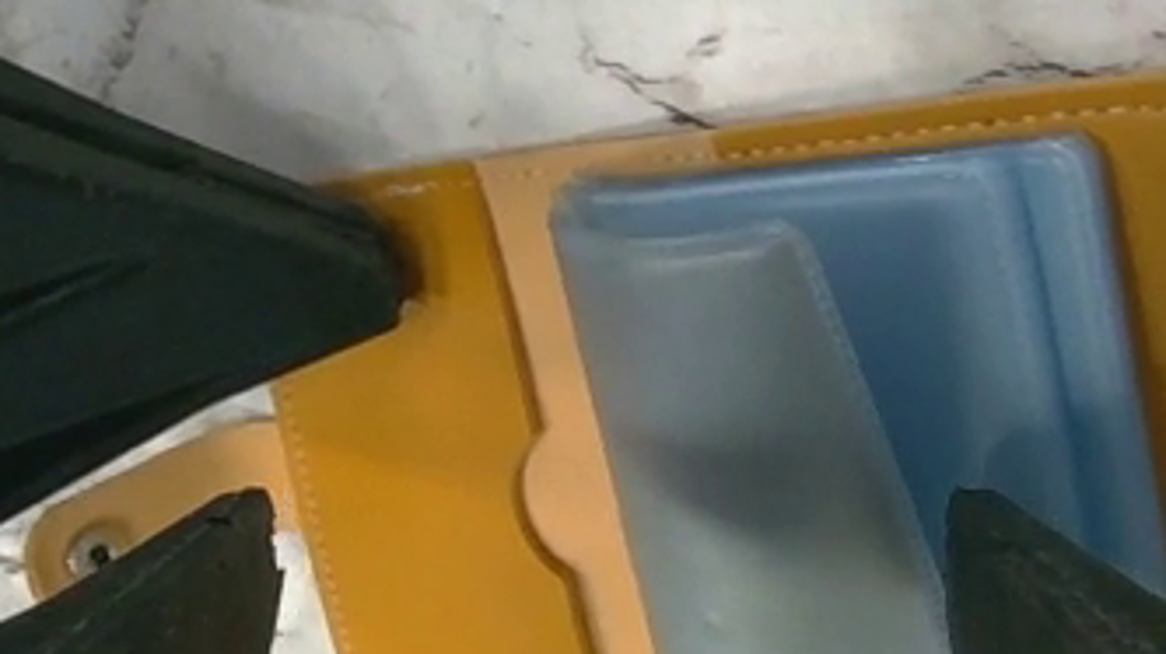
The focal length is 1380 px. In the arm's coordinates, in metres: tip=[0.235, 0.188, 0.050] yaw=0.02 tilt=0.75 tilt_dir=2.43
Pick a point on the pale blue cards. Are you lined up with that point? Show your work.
Pale blue cards: pixel (751, 512)
Spot straight below the gripper: (687, 467)
Gap right in the image ≈ 0.009 m
Gap up in the image ≈ -0.004 m
Image right, in the arm's axes = (cos(yaw), sin(yaw)) = (cos(0.02), sin(0.02)) = (1.000, 0.020)
Image up, in the arm's axes = (-sin(yaw), cos(yaw)) = (-0.020, 1.000)
Move = gap right × image right + gap up × image up = 0.009 × (1.000, 0.020) + (-0.004) × (-0.020, 1.000) = (0.009, -0.004) m
Goal = tip + move = (0.235, 0.188) + (0.009, -0.004) = (0.244, 0.184) m
Distance to move = √(0.009² + (-0.004)²) = 0.010 m
Lined up (within 0.02 m)? 0.010 < 0.02, so yes
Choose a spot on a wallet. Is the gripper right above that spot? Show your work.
Wallet: pixel (421, 547)
Spot straight below the gripper: (687, 467)
Gap right in the image ≈ -0.061 m
Gap up in the image ≈ -0.039 m
Image right, in the arm's axes = (cos(yaw), sin(yaw)) = (cos(0.02), sin(0.02)) = (1.000, 0.020)
Image up, in the arm's axes = (-sin(yaw), cos(yaw)) = (-0.020, 1.000)
Move = gap right × image right + gap up × image up = -0.061 × (1.000, 0.020) + (-0.039) × (-0.020, 1.000) = (-0.060, -0.040) m
Goal = tip + move = (0.235, 0.188) + (-0.060, -0.040) = (0.175, 0.148) m
Distance to move = √((-0.060)² + (-0.040)²) = 0.072 m
Lined up (within 0.02 m)? 0.072 ≥ 0.02, so no
